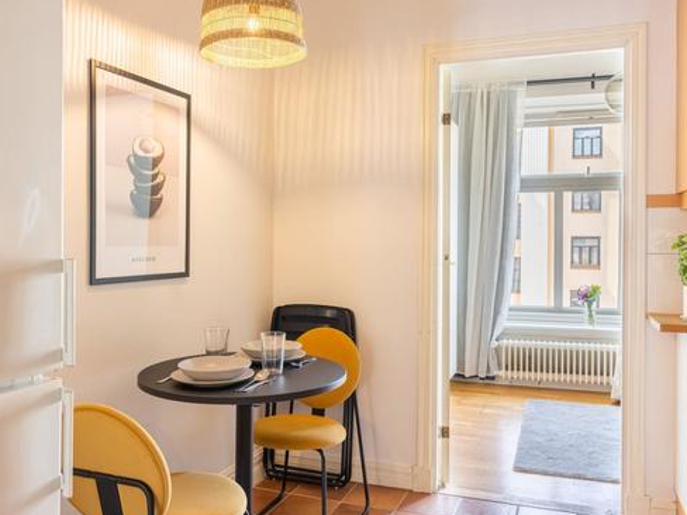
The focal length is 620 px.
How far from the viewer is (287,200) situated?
3391 mm

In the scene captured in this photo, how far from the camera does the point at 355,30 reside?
127 inches

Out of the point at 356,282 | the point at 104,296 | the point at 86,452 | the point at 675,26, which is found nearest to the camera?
the point at 86,452

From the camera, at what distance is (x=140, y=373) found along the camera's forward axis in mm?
2236

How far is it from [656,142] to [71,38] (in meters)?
2.39

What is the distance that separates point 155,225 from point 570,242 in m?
4.32

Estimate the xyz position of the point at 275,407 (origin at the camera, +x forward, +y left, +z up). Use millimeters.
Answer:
(3272, 356, -782)

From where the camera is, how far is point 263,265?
333cm

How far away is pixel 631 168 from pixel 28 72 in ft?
8.09

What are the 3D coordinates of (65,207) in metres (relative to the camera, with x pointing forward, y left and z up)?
(2.05, 0.91, 0.16)

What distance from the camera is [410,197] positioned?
3135 mm

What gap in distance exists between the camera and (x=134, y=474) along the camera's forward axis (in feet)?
5.20

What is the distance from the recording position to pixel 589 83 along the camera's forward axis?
510 cm

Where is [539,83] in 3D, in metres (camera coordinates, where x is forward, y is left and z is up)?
(5.24, -1.67, 1.48)

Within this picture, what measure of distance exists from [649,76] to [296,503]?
8.34 ft

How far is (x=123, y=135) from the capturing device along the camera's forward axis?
2.29 m

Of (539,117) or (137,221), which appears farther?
(539,117)

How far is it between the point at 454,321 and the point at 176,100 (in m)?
3.45

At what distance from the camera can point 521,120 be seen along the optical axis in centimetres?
518

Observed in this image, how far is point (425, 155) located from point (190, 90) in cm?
117

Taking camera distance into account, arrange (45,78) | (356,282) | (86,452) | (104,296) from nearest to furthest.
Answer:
(45,78), (86,452), (104,296), (356,282)

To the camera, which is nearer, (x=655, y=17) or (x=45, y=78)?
(x=45, y=78)

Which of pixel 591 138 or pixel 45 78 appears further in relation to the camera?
pixel 591 138
